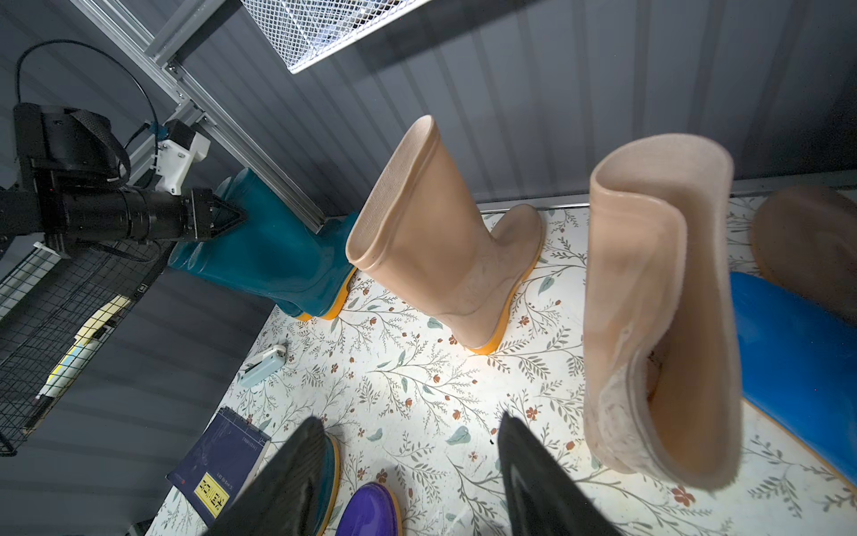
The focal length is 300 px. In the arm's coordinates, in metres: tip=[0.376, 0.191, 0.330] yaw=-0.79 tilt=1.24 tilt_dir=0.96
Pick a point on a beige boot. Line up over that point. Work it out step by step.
Beige boot: pixel (659, 302)
Where the gripper would land: (561, 516)
Error right in the picture ≈ 0.094 m
Error up in the picture ≈ 0.053 m
Picture right, in the arm's axes = (cos(yaw), sin(yaw)) = (cos(-0.79), sin(-0.79)) = (0.704, -0.710)
Picture up, in the arm's axes = (-sin(yaw), cos(yaw)) = (0.710, 0.704)
Move = error right * picture right + error up * picture up = 0.094 * (0.704, -0.710) + 0.053 * (0.710, 0.704) = (0.104, -0.029) m
New position = tip + move = (0.376, 0.191) + (0.104, -0.029) = (0.480, 0.162) m
Distance to move = sqrt(0.104^2 + (-0.029)^2) = 0.108 m
Lined up already (within 0.02 m)? 0.108 >= 0.02, so no
